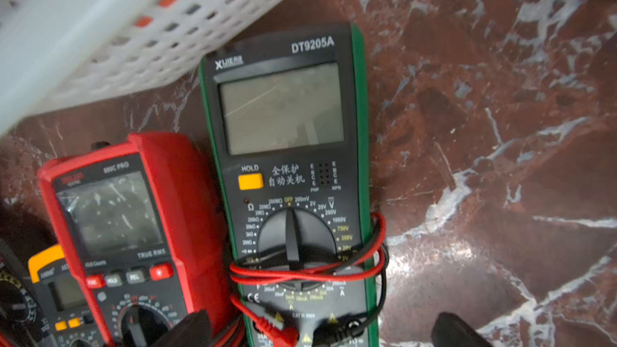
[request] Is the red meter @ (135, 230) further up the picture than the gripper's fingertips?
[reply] yes
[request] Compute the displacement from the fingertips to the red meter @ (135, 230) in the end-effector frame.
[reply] left by 10.0 cm, up by 1.0 cm, forward by 4.2 cm
